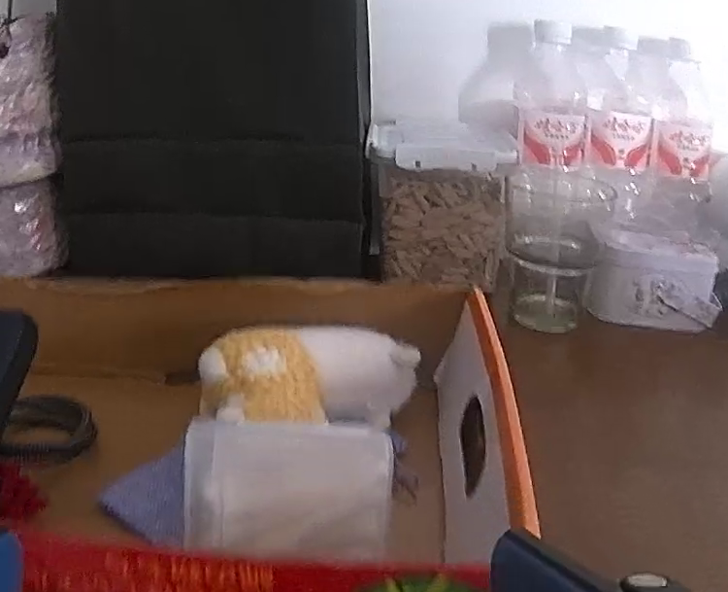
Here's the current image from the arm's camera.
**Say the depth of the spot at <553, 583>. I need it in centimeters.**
The spot at <553, 583> sits about 10.6 cm away.

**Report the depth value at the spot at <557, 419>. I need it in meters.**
I'd say 0.437 m.

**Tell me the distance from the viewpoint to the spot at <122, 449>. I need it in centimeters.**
It's 38.7 cm away.

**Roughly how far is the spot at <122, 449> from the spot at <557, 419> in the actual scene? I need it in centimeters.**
Approximately 26.3 cm.

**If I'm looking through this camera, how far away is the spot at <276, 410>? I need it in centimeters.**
Roughly 33.4 cm from the viewpoint.

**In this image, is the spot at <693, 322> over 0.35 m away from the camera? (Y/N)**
Y.

